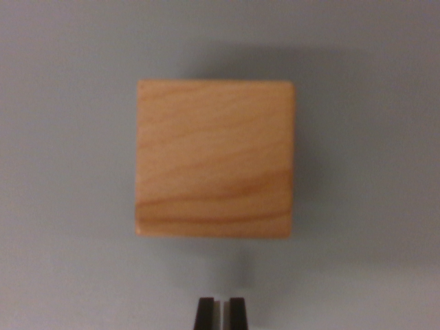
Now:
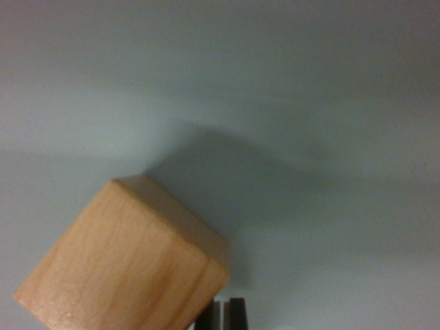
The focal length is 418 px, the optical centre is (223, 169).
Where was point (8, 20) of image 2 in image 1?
out of view
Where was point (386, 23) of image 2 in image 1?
out of view
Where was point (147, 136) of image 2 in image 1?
out of view
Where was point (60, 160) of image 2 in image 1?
out of view
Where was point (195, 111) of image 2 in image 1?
out of view
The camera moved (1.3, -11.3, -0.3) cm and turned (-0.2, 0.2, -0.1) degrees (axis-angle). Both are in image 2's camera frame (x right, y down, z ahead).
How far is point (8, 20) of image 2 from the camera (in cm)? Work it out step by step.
In image 1: out of view, so can't triangulate
Depth by eye ≈ 15.3 cm
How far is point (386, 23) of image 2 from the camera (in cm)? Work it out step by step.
In image 1: out of view, so can't triangulate
Depth by eye ≈ 15.4 cm
